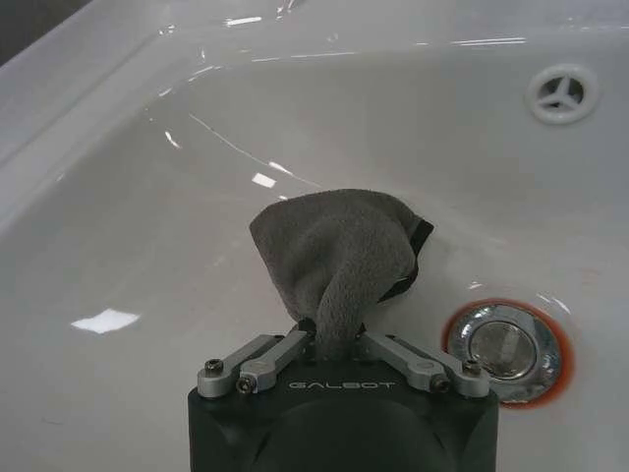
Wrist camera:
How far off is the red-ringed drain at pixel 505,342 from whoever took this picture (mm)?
217
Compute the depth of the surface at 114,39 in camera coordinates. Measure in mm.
354
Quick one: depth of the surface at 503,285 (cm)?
22.9
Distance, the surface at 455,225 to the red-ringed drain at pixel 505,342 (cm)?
7.5
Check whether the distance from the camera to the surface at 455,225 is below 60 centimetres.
Yes
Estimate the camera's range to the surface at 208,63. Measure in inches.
11.3
